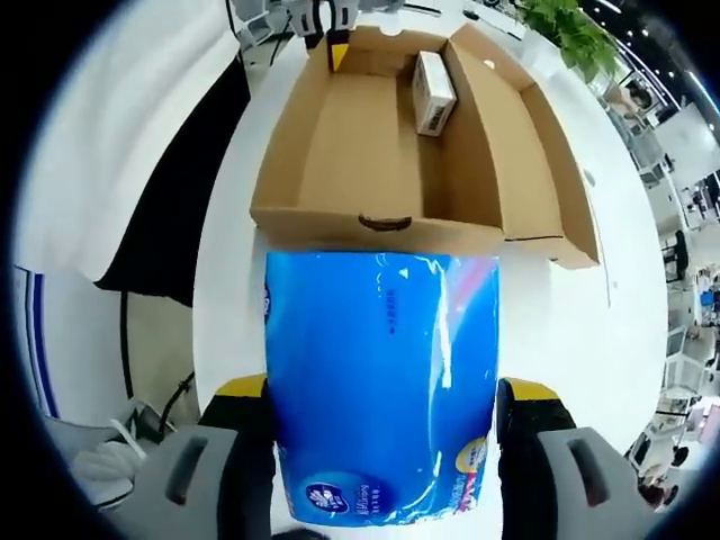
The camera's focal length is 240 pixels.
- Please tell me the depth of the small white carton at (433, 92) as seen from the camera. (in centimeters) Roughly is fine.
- 18 centimeters
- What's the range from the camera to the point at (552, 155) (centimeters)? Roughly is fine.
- 22 centimeters
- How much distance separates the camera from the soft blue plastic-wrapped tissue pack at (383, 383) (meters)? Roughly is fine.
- 0.07 meters
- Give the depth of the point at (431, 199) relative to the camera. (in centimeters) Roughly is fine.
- 23 centimeters
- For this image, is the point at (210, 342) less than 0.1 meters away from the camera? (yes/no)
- no
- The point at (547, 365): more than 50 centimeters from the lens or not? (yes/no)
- no
